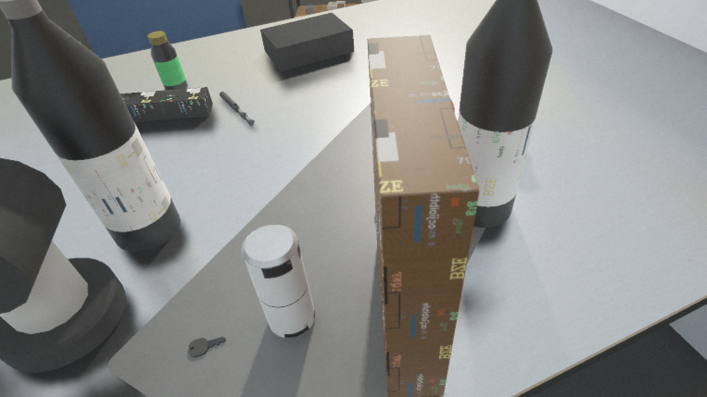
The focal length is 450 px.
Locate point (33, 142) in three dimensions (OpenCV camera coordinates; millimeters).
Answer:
(-555, -98, 817)

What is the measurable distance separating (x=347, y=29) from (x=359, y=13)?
21.4 cm

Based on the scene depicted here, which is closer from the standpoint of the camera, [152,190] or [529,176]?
[152,190]

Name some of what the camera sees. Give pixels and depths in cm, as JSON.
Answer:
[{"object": "bottle", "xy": [167, 62], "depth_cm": 87.1}, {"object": "can", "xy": [280, 279], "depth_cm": 42.5}, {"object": "box", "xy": [308, 41], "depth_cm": 93.3}]

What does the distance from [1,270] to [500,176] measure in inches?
19.86

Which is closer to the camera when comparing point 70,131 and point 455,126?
point 455,126

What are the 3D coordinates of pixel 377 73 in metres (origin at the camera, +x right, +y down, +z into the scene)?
(0.019, -0.097, 0.353)

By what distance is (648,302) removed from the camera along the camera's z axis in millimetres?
499

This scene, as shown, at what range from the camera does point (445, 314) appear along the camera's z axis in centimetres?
33.8

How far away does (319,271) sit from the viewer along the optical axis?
565mm

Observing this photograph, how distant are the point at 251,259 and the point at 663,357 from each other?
1203mm

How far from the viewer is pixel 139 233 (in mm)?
591

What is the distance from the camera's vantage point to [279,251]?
0.417 metres

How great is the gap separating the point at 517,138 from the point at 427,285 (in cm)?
26.4

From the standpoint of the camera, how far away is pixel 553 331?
1.581ft

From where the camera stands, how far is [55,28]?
0.453 meters

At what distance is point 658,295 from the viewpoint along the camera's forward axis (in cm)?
50.4

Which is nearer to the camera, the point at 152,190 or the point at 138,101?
the point at 152,190
